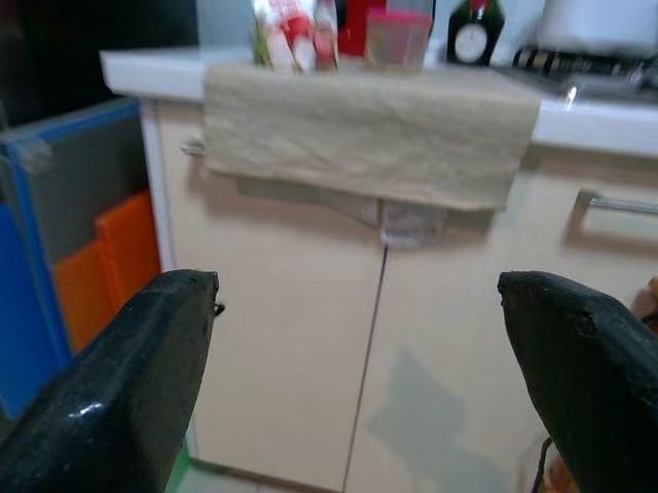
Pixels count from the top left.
Say the depth of the surface at x=34, y=239. (Unit: cm)
45 centimetres
closer one? the surface at x=459, y=27 / the cream cabinet doors at x=380, y=340
the cream cabinet doors at x=380, y=340
Of the two, the surface at x=629, y=137 and the surface at x=160, y=188, which is closest to the camera?
the surface at x=629, y=137
What is the distance between the camera and the surface at x=329, y=383? (Unit: cm)
59 centimetres
From the viewpoint of this shot, is the surface at x=291, y=159 under 30 centimetres away?
no
